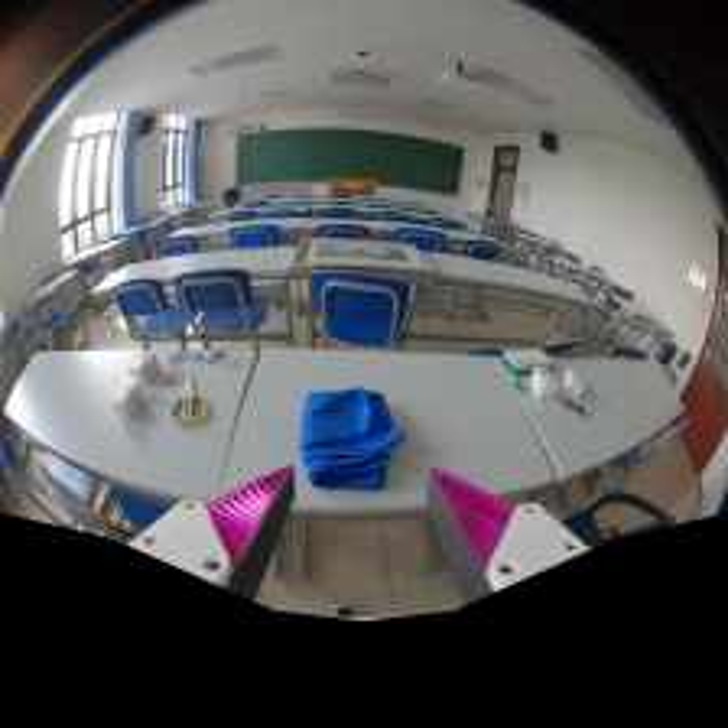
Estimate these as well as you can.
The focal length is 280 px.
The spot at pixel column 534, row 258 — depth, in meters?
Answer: 4.181 m
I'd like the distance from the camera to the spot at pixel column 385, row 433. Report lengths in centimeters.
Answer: 46.3 cm
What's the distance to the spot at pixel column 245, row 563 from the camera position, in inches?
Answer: 2.7 in
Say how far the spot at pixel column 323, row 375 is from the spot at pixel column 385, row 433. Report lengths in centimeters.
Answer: 21.4 cm
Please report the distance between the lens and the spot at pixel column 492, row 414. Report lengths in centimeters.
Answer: 55.6 cm
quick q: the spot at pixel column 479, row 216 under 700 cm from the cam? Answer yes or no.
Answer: yes
